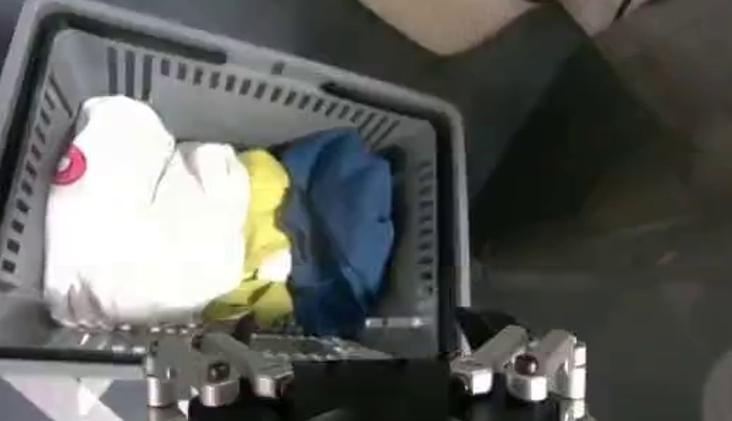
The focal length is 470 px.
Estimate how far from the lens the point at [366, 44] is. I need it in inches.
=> Somewhere near 29.1in.
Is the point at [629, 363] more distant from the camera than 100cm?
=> No
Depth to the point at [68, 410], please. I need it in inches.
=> It's roughly 18.0in from the lens.
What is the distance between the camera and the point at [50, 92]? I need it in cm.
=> 37.5cm, roughly.
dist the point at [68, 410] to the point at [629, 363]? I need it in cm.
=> It comes to 58.8cm.
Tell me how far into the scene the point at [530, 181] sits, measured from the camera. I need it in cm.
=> It's 68.3cm away.
